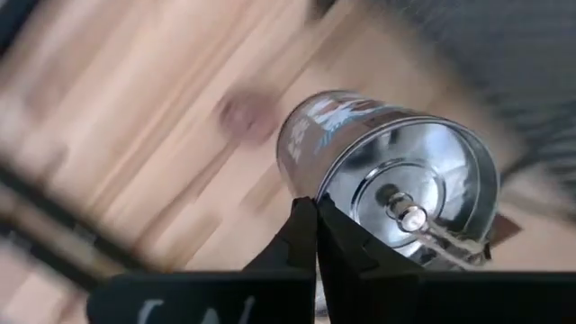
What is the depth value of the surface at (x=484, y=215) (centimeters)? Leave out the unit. 14.1
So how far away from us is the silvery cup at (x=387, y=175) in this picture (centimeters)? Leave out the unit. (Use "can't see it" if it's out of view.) 12.8
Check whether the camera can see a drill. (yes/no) No
